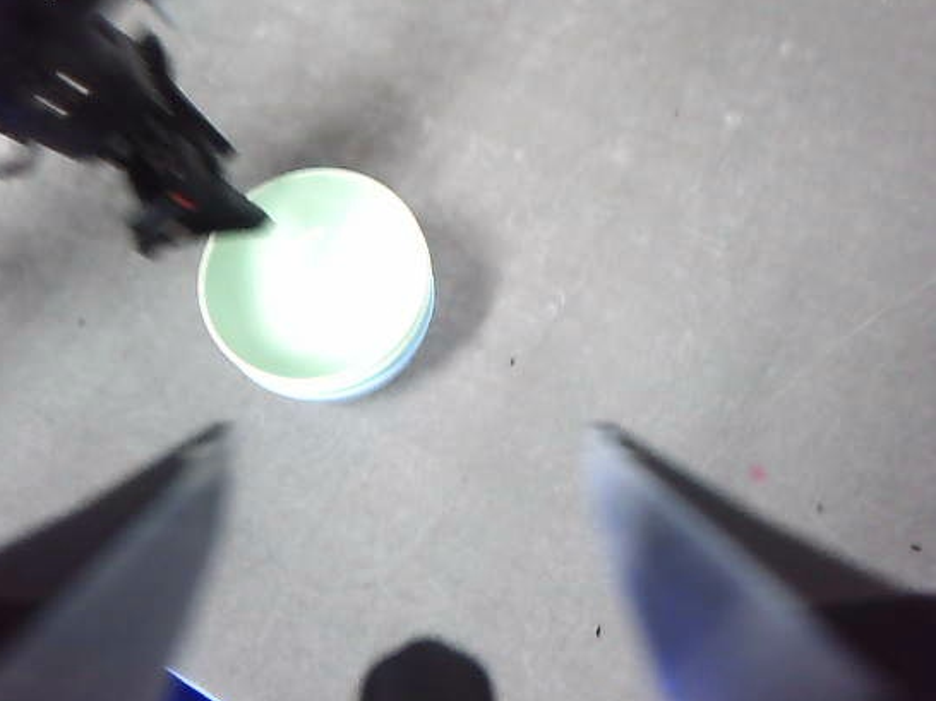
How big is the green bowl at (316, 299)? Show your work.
Actual span ≈ 13.8 cm
Edges: (209, 333), (421, 234)
Span in pixels = √((421 − 209)² + (333 − 234)²) = 234 px
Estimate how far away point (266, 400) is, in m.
0.502
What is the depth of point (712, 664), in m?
0.092
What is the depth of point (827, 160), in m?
0.544
